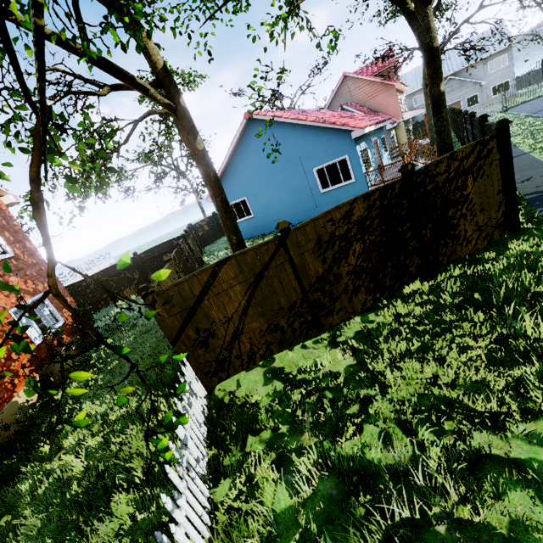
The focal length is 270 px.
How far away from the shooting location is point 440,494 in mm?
2709

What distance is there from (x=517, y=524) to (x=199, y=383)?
15.3 feet

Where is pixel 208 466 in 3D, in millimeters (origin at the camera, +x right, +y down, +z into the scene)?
(-917, 2824, 3938)

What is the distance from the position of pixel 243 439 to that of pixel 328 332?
9.42 ft

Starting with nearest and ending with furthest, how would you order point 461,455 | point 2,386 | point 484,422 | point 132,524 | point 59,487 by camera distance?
point 461,455 < point 484,422 < point 132,524 < point 59,487 < point 2,386

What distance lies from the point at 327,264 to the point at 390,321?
1.81 metres

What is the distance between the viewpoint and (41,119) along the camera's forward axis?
1.20m

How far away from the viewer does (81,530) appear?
3.92 metres

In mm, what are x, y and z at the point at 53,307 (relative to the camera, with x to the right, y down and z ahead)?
(-8594, 1418, 10680)

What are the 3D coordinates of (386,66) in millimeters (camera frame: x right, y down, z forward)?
(10870, -19374, 25672)

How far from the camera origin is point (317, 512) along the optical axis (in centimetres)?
294

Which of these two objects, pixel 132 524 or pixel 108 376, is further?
pixel 108 376

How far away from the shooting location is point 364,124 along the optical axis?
13414 millimetres

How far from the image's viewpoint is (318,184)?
1537cm

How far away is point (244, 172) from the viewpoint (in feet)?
56.4

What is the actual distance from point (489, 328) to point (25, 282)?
13690mm

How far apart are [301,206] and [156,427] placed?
45.8 feet

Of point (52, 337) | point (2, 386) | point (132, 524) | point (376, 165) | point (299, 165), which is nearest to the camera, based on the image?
point (132, 524)

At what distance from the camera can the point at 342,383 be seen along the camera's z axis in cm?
451

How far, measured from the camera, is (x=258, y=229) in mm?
18797

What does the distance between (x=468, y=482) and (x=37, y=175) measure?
4.24m

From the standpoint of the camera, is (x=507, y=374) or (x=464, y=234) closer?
(x=507, y=374)

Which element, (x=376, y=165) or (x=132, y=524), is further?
(x=376, y=165)
